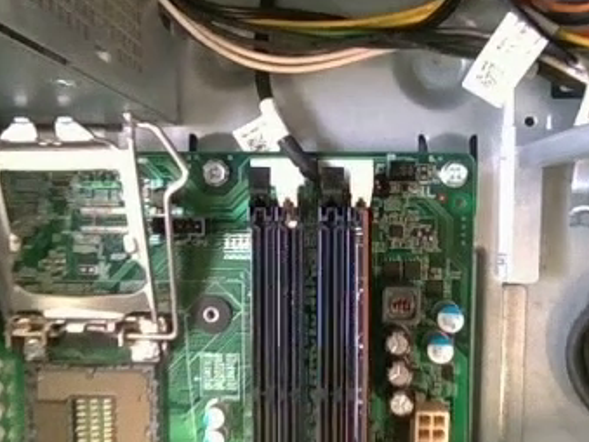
What's the 3D distance the CPU socket @ (92, 428) to the spot @ (362, 354)? No need to be exact.

9 centimeters.

What depth would a depth sensor at the camera report for the spot @ (362, 354)? No need to be exact.

20 centimeters.

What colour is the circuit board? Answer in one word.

Green

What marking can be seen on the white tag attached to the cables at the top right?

It has small dark printed markings on it.

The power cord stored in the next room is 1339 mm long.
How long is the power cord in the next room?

1339 mm

Estimate the camera's range to the CPU socket @ (92, 428). No need to be exact.

21 centimeters.

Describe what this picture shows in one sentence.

It shows the inside of a computer case, with a circuit board that has memory slots and an open processor socket, and bundled cables running across the top.

